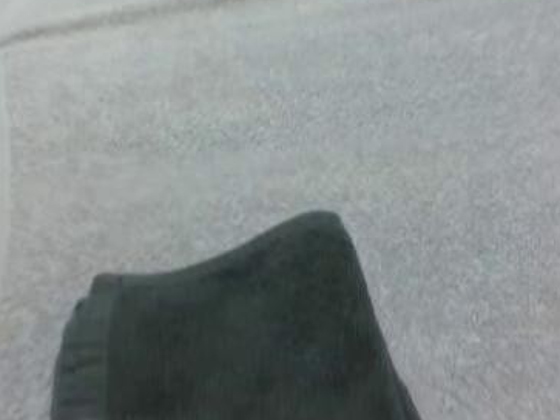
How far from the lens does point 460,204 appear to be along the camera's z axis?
0.50m

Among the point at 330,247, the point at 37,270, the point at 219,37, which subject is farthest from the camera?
the point at 219,37

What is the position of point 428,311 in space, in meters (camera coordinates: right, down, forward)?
(0.073, 0.050, 0.456)

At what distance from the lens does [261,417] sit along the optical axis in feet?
1.28

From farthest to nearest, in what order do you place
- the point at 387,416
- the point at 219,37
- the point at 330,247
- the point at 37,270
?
the point at 219,37 → the point at 37,270 → the point at 330,247 → the point at 387,416

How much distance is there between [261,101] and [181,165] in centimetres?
6.6

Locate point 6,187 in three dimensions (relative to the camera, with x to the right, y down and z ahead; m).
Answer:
(-0.153, -0.012, 0.551)

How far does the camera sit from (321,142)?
0.54 metres

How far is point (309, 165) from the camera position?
0.53 m

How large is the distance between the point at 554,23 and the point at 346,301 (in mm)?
274

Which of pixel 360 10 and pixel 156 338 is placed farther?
pixel 360 10

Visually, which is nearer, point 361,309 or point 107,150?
point 361,309

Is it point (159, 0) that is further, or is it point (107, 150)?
point (159, 0)

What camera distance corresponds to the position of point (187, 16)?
2.069ft

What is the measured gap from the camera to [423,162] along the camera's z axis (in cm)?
52.0

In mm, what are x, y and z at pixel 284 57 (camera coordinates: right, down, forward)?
(3, -95, 593)

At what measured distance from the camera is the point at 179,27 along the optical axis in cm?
62.4

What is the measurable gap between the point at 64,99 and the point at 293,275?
241 millimetres

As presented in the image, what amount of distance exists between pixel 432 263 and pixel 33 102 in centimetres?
27.3

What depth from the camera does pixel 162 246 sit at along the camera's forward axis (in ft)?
1.66

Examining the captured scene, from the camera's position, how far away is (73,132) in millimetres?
574

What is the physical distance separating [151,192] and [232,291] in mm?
122

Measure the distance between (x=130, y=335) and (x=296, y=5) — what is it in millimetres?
287
